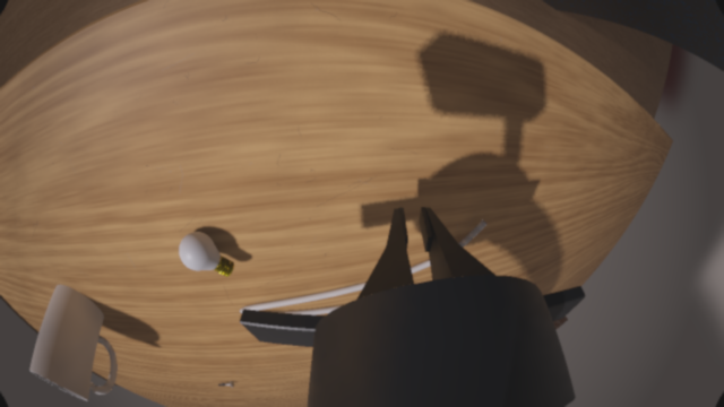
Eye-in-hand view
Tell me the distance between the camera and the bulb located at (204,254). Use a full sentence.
The camera is separated from the bulb located at (204,254) by 12.8 centimetres.
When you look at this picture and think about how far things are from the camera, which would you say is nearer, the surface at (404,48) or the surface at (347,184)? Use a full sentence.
Comparing the surface at (404,48) and the surface at (347,184), the smaller distance from the camera belongs to the surface at (404,48).
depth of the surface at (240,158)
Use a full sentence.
The surface at (240,158) has a depth from the camera of 12.3 centimetres.
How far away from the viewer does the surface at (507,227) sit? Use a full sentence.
From the lens, the surface at (507,227) is about 23.9 centimetres away.
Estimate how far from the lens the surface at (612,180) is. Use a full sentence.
The picture puts the surface at (612,180) at a depth of 28.4 centimetres.
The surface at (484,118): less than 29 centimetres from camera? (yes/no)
yes
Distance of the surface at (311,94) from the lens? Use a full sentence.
From where the picture was taken, the surface at (311,94) is about 11.3 centimetres away.
